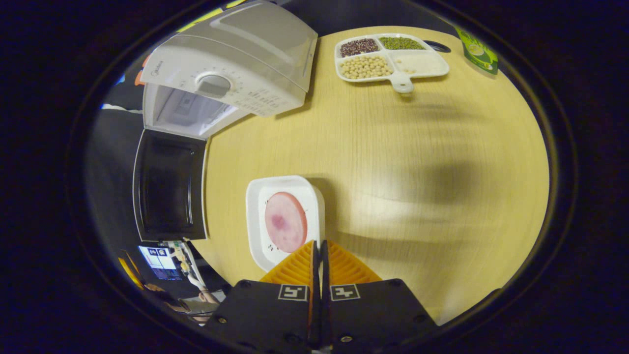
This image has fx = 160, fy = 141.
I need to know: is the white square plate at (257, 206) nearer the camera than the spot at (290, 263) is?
No
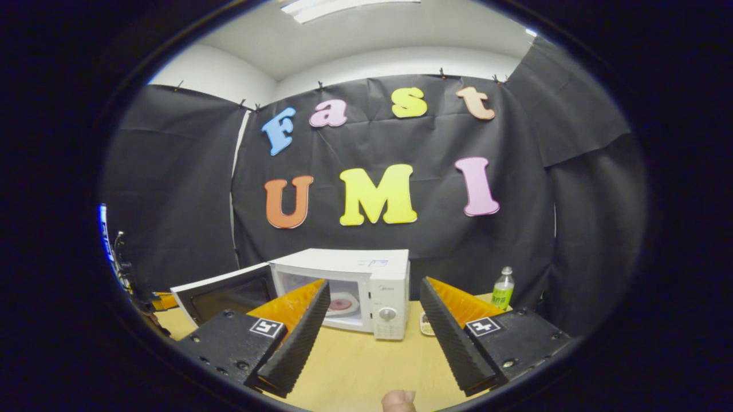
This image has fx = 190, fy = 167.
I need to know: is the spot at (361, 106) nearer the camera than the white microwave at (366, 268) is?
No
